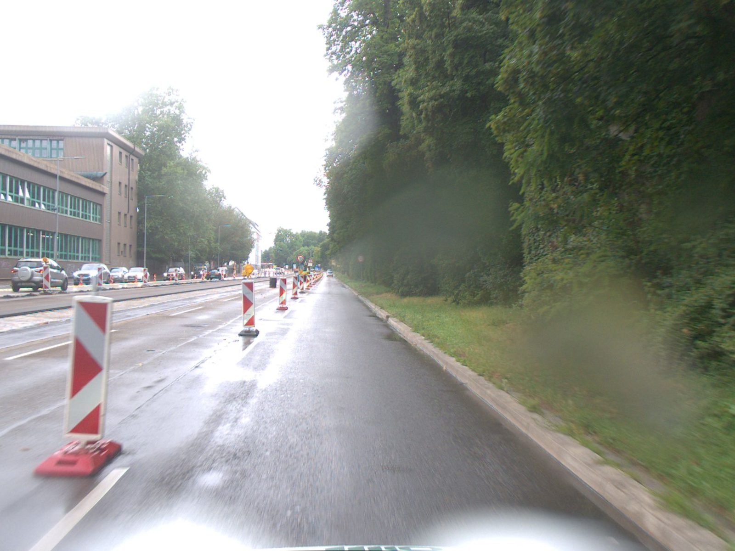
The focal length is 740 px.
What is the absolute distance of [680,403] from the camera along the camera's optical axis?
302 inches

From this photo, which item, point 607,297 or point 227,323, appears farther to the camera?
point 227,323

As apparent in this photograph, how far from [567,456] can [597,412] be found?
1125mm

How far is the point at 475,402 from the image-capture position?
9.15m

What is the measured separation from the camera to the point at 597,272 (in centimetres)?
1233

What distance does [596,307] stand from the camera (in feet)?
40.4

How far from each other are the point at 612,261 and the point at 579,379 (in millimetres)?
3356

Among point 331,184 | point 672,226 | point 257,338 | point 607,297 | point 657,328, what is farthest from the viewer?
point 331,184

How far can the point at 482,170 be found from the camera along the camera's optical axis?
22.3m

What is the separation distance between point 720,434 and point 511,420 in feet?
8.31

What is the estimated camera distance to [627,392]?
8.68m

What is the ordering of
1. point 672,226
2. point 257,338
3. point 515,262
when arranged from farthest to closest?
1. point 515,262
2. point 257,338
3. point 672,226

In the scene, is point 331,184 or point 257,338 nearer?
point 257,338

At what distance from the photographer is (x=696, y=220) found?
37.5ft

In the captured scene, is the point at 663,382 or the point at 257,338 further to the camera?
the point at 257,338

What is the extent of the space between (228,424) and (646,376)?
18.0ft

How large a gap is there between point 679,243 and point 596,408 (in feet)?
15.1

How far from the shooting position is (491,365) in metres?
10.9

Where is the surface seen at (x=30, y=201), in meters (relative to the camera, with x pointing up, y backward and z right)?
(6.27, -65.03, -29.97)

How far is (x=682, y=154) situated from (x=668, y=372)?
4.62m

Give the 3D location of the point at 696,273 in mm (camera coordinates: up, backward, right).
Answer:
(28, -10679, 4664)

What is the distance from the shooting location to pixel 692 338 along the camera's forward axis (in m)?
9.70

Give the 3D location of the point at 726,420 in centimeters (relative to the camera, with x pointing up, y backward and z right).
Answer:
(-123, -673, 320)
